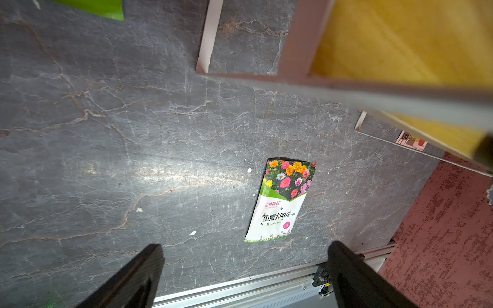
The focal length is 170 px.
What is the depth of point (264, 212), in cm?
28.4
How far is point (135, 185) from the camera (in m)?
0.19
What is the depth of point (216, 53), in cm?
17.7
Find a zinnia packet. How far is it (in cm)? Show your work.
Location: (286, 183)
Opposite edges: (269, 240), (293, 160)
Size in the image = √((293 − 269)² + (240 − 160)²) = 84 px
Physical size ≈ 15.0 cm
Distance from the camera = focal length × physical size / size in the image = 170 × 15.0 / 84 = 30.4 cm
